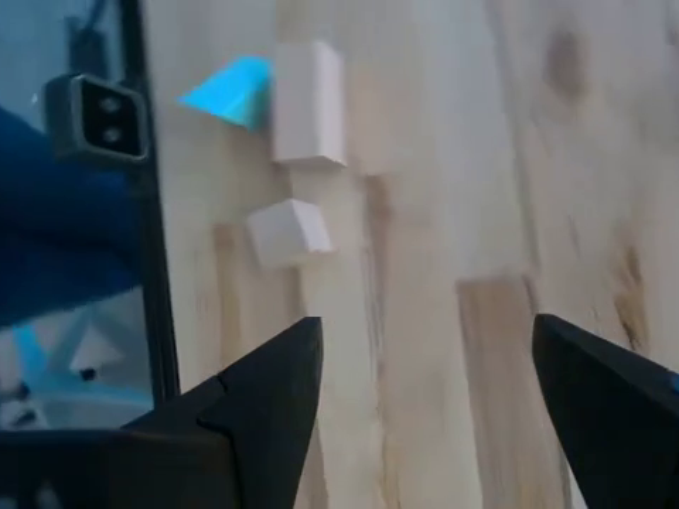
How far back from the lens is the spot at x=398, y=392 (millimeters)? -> 249 millimeters
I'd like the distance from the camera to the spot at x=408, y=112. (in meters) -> 0.249 meters
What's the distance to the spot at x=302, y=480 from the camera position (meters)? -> 0.271 meters
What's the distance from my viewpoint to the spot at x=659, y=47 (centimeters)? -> 20.1 centimeters
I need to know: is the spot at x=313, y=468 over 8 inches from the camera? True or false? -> true
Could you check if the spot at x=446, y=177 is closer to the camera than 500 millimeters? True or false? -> true
